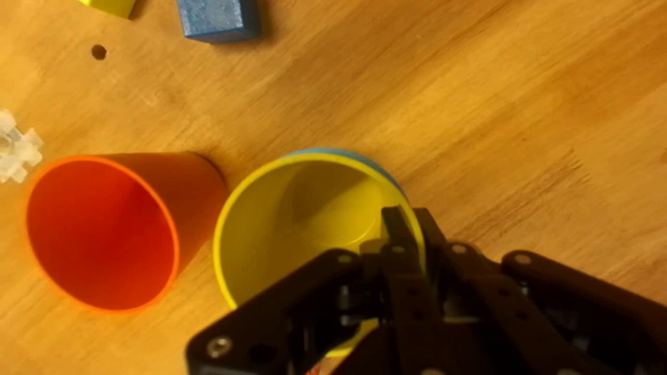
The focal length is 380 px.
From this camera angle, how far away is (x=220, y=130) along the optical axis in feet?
0.799

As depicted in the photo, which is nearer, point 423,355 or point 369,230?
point 423,355

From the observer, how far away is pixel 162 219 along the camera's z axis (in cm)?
26.1

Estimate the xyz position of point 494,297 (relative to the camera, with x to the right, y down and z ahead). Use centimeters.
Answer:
(4.0, 2.7, 9.5)

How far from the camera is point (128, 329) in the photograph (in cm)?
29.3

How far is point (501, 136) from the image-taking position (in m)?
0.222

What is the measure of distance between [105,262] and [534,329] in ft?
0.698

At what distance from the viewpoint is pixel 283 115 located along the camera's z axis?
23.6 centimetres

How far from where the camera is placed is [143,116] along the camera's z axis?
24.8 centimetres

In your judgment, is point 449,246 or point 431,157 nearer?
point 449,246

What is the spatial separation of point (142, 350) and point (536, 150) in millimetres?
313

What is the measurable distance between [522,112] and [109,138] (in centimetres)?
26.0

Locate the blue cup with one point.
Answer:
[336, 151]

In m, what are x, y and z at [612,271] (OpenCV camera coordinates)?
(0.169, 0.050, 0.233)

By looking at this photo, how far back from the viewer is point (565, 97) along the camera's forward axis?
21.2cm

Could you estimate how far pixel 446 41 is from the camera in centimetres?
21.3

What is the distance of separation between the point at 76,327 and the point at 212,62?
234 millimetres

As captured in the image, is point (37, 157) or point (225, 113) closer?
point (225, 113)
